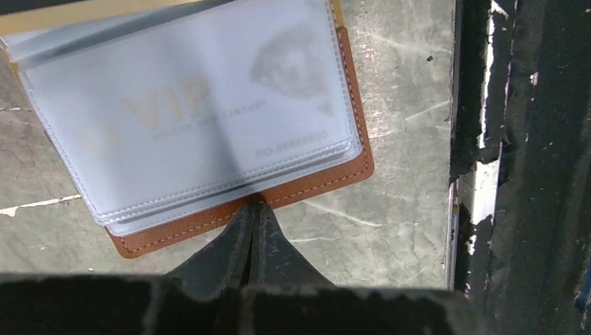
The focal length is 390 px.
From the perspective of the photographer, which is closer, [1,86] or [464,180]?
[1,86]

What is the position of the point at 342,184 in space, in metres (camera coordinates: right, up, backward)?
(0.018, -0.007, -0.151)

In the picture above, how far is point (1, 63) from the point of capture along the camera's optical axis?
4.58 inches

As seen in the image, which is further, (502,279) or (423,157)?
(502,279)

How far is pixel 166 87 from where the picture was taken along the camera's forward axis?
11.6 centimetres

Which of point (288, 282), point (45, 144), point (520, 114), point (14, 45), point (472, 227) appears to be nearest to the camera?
point (288, 282)

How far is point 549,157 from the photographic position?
0.535 feet

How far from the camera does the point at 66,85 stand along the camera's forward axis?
11.1 cm

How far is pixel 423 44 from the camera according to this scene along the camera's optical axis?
0.136 metres

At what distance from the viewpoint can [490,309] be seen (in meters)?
0.197

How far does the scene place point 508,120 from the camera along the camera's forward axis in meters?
0.153

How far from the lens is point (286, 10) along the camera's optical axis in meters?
0.114

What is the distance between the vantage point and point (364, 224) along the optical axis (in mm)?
165

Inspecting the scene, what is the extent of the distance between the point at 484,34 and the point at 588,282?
14.0 centimetres

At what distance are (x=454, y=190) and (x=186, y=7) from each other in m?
0.125

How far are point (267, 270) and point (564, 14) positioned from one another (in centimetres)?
13.7

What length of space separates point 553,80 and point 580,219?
0.071 m

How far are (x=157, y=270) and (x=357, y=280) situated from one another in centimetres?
8.8

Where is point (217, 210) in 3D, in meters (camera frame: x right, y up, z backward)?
(-0.030, -0.017, -0.146)

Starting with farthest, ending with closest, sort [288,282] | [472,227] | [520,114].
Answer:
[472,227], [520,114], [288,282]

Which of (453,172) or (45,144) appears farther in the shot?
(453,172)

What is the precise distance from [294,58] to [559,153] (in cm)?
12.0

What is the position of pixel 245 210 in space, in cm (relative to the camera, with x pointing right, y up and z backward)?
(-1.7, -1.5, -13.2)
